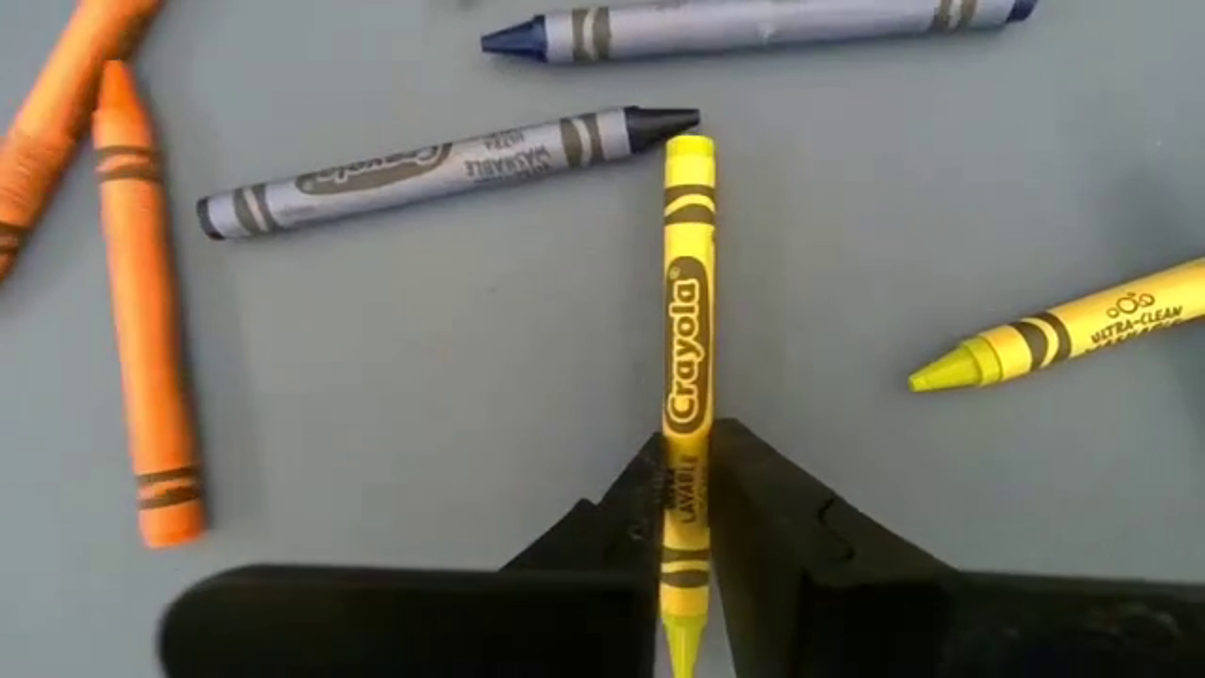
[request] If air were blown at the orange crayon @ (145, 309) from the photo's middle outward, which way would the orange crayon @ (145, 309) be pushed, right or left?
[reply] left
[request] If this photo were rotated 360 degrees, which side would the orange crayon @ (145, 309) be on, left or right?
[reply] left
[request] With x increasing to the right across the image, is the x-coordinate of the grey crayon @ (443, 168) greater than that of the blue crayon @ (755, 29)?
[reply] no
